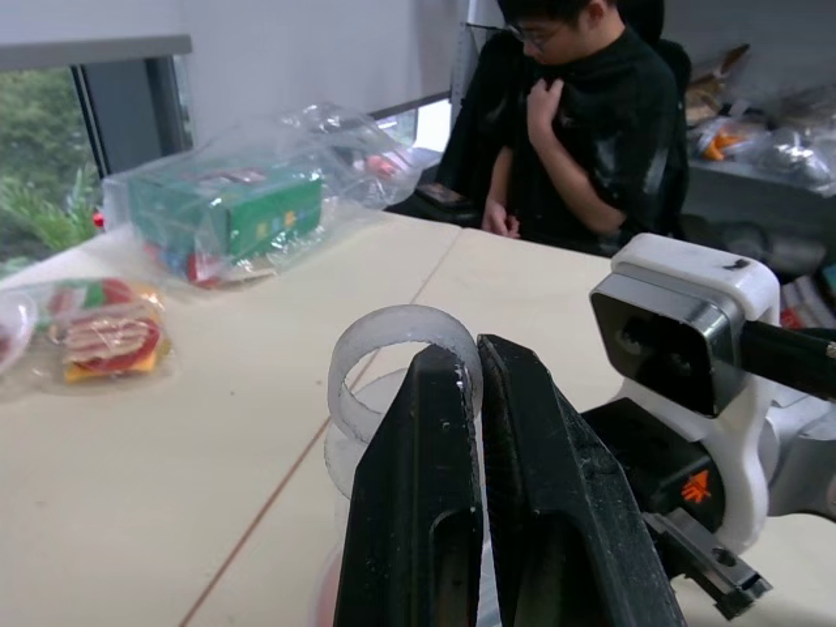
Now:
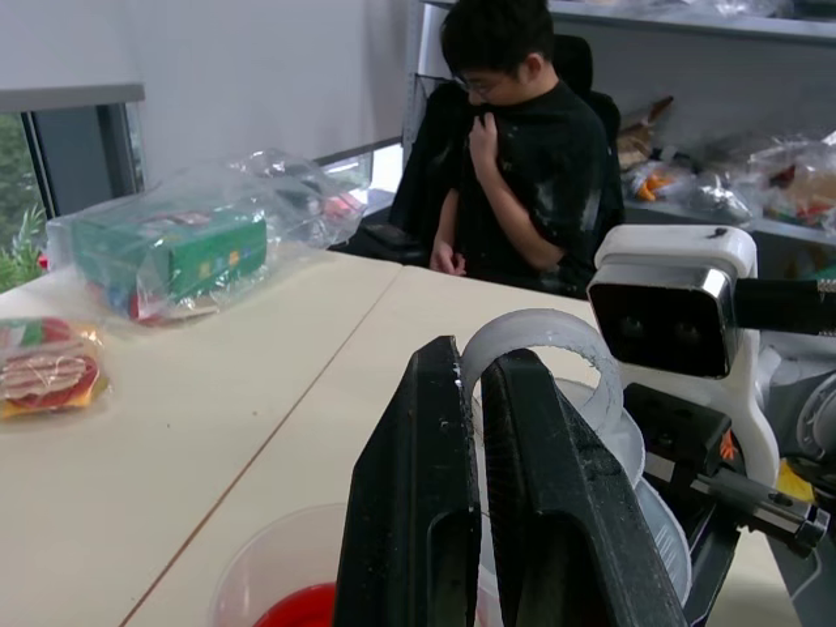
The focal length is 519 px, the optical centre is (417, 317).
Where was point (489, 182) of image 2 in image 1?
[543, 144]
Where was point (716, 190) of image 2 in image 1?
[794, 148]
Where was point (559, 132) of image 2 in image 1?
[626, 85]
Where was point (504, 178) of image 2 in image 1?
[560, 139]
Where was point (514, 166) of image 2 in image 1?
[574, 121]
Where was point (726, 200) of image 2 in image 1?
[805, 160]
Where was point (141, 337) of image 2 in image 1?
[200, 300]
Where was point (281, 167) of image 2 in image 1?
[336, 122]
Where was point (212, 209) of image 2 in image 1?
[268, 166]
